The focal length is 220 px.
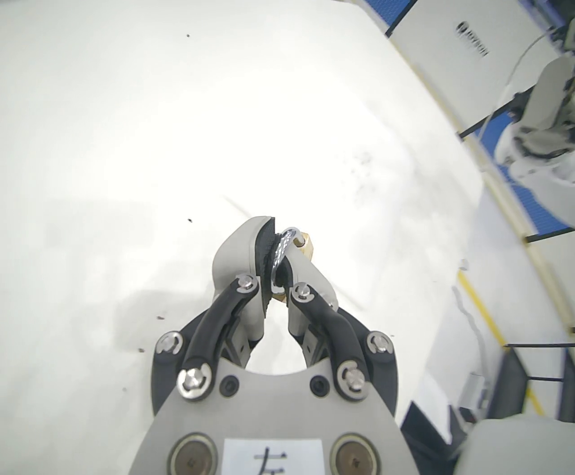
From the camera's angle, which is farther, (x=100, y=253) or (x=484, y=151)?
(x=484, y=151)

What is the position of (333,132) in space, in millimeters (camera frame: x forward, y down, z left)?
(303, -150, -76)

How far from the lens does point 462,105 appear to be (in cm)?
213.8

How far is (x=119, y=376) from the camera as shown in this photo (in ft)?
0.444

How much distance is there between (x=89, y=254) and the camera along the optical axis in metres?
0.146

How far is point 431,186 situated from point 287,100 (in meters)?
0.312

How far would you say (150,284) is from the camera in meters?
0.158

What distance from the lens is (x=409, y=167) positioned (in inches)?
14.75

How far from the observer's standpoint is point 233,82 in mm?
248

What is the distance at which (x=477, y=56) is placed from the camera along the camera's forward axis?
1.805 metres

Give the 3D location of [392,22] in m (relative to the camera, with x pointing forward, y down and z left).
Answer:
(2.063, -2.247, -1.182)

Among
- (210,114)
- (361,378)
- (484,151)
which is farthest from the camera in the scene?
(484,151)

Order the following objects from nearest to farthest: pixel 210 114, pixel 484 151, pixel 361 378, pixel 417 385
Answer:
pixel 361 378 → pixel 210 114 → pixel 417 385 → pixel 484 151

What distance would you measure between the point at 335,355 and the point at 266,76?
1.070 feet

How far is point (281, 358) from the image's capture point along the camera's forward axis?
18.7 cm

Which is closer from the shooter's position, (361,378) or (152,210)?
(361,378)

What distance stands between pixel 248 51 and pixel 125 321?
0.338m

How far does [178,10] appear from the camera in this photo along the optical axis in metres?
0.244

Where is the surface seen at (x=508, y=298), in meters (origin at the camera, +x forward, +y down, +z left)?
(1.797, 0.552, -2.073)

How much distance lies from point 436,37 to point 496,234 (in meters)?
2.048

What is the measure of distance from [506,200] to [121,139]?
339.9 centimetres

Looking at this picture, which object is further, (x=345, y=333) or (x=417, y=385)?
(x=417, y=385)

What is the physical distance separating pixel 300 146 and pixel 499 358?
2.272 m
